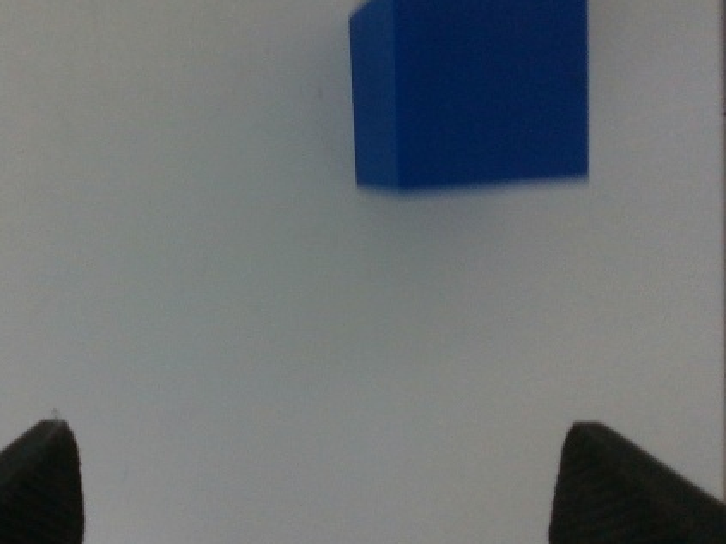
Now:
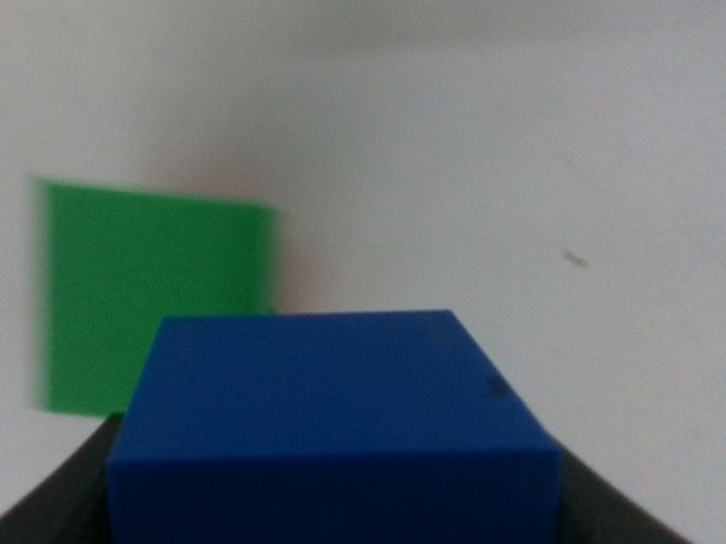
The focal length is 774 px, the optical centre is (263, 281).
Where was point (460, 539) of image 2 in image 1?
moved
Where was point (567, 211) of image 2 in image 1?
out of view
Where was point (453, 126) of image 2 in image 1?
out of view
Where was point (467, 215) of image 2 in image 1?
out of view
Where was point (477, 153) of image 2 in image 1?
out of view
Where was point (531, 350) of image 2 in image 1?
out of view
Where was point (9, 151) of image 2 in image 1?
out of view
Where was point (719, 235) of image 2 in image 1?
out of view
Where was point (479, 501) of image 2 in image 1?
moved
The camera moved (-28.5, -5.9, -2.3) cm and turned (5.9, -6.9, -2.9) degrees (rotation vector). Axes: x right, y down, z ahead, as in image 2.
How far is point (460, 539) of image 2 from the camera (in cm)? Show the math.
Match in image 1: it moved, so can't triangulate
Depth by eye ≈ 10.0 cm
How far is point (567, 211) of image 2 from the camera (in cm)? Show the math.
Match in image 1: out of view, so can't triangulate
Depth by eye ≈ 26.1 cm
